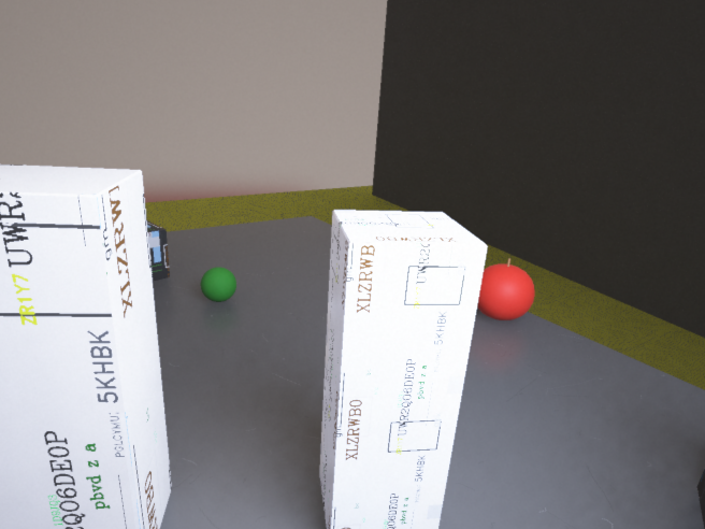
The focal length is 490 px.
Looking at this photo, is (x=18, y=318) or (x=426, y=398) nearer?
(x=18, y=318)

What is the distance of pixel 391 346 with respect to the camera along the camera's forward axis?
0.248 m

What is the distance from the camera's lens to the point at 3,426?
228 mm

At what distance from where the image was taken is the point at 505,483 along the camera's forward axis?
1.169ft

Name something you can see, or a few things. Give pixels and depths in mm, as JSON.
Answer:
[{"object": "box", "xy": [393, 372], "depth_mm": 254}, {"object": "ball", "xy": [218, 284], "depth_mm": 597}]

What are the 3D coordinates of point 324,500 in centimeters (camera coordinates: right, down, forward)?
(-1.9, 15.9, 32.2)

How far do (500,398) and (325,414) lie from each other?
0.214m

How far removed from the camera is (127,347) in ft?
0.774

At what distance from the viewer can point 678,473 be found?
1.242 feet

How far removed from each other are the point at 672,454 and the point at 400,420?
282mm

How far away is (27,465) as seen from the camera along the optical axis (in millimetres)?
236

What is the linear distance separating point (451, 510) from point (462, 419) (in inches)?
4.12

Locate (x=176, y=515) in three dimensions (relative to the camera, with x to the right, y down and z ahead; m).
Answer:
(-0.114, 0.164, 0.309)

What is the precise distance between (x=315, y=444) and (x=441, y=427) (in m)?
0.146

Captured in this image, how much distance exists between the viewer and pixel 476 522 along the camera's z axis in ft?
1.053

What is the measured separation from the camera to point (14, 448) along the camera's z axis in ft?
0.762
